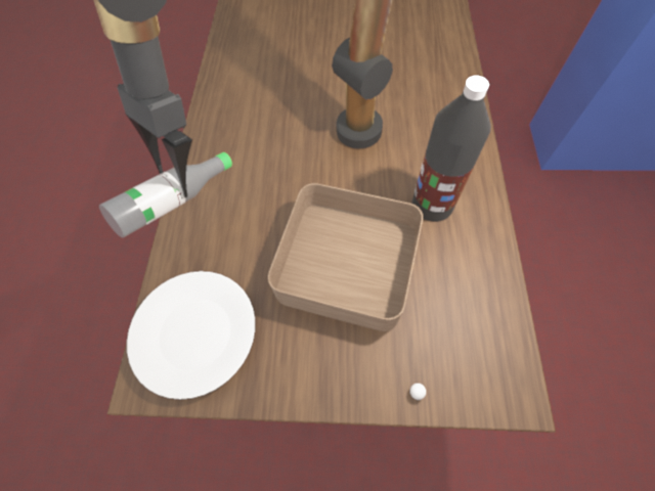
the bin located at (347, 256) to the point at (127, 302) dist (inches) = 43.1
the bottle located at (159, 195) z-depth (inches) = 24.7
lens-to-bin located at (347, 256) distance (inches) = 30.4
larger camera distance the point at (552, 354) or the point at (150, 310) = point at (552, 354)
